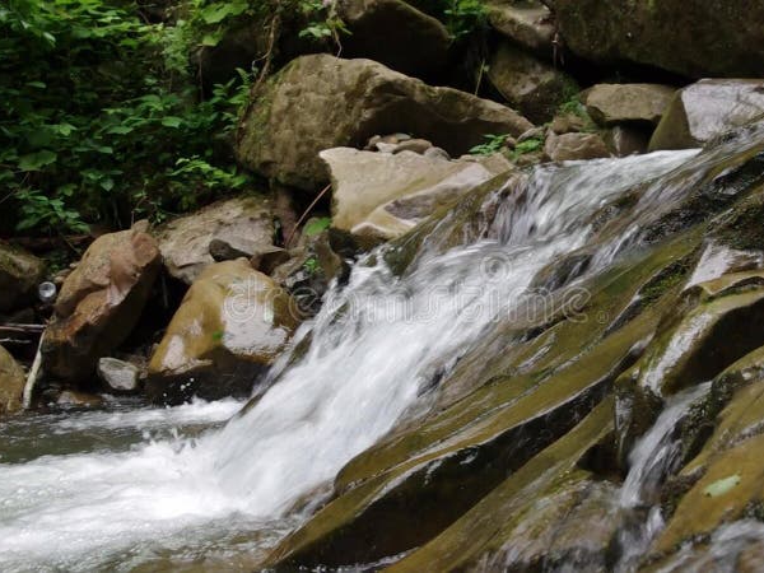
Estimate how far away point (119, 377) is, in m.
7.11
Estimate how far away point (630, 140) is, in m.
7.35
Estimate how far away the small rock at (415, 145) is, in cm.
786.3
